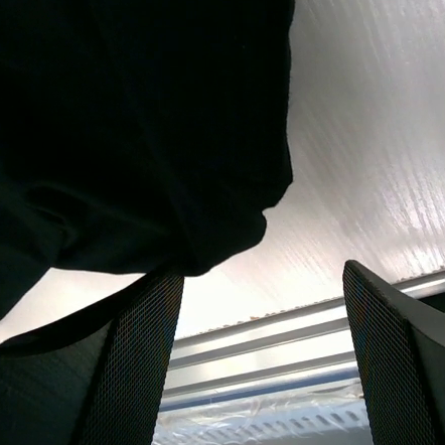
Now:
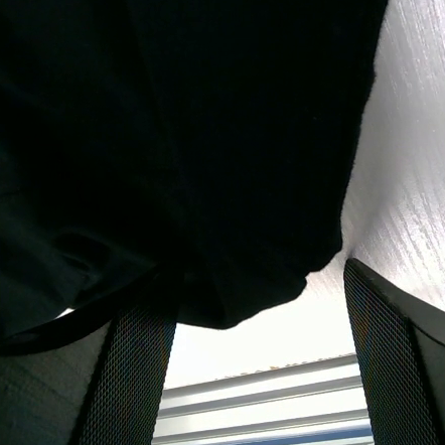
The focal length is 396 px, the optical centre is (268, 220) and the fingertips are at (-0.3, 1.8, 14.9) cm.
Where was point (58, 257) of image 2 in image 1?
[35, 213]
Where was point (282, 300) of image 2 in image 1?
[249, 243]
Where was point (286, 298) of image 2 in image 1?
[252, 241]
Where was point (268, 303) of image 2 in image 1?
[237, 248]
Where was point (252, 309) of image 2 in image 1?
[222, 255]
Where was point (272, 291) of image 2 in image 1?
[238, 234]
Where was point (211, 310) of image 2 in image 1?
[183, 260]
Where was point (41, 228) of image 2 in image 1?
[12, 180]
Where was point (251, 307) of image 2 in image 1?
[221, 253]
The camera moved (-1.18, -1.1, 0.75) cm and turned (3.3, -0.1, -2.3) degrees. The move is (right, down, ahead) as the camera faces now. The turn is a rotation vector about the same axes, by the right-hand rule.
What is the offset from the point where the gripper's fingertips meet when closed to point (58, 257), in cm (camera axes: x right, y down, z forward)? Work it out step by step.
Match in image 1: (35, 213)
Lens distortion: small
Corrected for the turn = (35, 213) rotated by (-3.3, 0.1, 2.3) degrees = (36, 226)
Parallax in y = 226 - 257 = -31 px
Pixels from centre = 226 - 220 = 6 px
Depth = (focal length * move down - pixels from centre * move ahead) / parallax = (396 * (-1.1) - 6 * 0.75) / (-31) = (-435.6 - 4.5) / (-31) = -440.1 / (-31) = 14.2 cm
Right of the camera = (x - centre x) * depth / focal length = (58 - 268) * 14.2 / 396 = -7.5 cm
Down from the camera = (y - centre y) * depth / focal length = (257 - 220) * 14.2 / 396 = 1.3 cm
From the fingertips = (right, down, depth) - fingertips = (-7.5, 1.3, 14.2) - (-0.3, 1.8, 14.9) = (-7.2, -0.5, -0.7) cm
Between the fingers? no
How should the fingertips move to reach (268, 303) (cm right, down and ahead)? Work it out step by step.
Match in image 1: (237, 248)
Lens distortion: small
Corrected for the turn = (237, 248) rotated by (-3.3, 0.1, 2.3) degrees = (236, 270)
Parallax in y = 270 - 303 = -33 px
Pixels from centre = 270 - 220 = 50 px
Depth = (focal length * move down - pixels from centre * move ahead) / parallax = (396 * (-1.1) - 50 * 0.75) / (-33) = (-435.6 - 37.5) / (-33) = -473.1 / (-33) = 14.3 cm
Right of the camera = (x - centre x) * depth / focal length = (268 - 268) * 14.3 / 396 = 0.0 cm
Down from the camera = (y - centre y) * depth / focal length = (303 - 220) * 14.3 / 396 = 3.0 cm
From the fingertips = (right, down, depth) - fingertips = (0.0, 3.0, 14.3) - (-0.3, 1.8, 14.9) = (0.3, 1.2, -0.6) cm
Between the fingers? yes
